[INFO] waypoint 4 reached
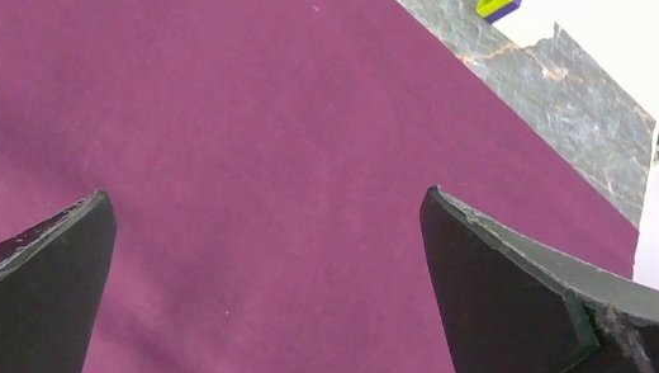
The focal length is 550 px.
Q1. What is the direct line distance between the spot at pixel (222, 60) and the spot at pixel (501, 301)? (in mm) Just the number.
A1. 274

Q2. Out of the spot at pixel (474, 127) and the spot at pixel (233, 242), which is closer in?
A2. spot at pixel (233, 242)

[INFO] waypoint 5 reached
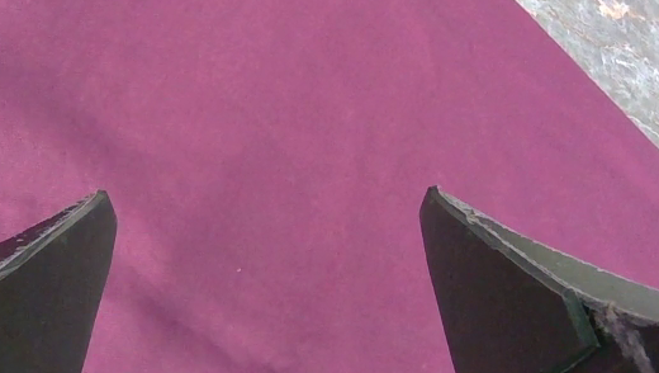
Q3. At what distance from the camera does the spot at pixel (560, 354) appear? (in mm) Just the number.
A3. 86

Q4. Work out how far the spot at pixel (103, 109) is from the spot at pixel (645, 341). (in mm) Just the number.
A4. 243

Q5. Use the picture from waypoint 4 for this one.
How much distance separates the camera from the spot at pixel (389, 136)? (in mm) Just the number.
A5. 397

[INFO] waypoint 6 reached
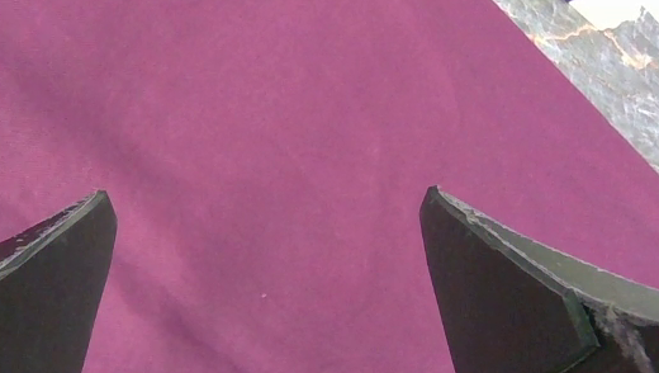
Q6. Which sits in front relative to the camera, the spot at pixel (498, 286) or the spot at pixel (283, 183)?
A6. spot at pixel (498, 286)

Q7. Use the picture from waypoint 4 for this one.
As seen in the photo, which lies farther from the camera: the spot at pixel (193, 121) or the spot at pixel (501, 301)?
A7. spot at pixel (193, 121)

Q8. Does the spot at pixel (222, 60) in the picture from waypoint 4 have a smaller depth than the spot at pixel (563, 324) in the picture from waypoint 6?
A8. no

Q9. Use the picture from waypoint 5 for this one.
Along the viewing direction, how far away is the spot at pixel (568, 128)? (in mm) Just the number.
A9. 412

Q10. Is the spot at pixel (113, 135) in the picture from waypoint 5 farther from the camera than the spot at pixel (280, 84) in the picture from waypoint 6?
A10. no

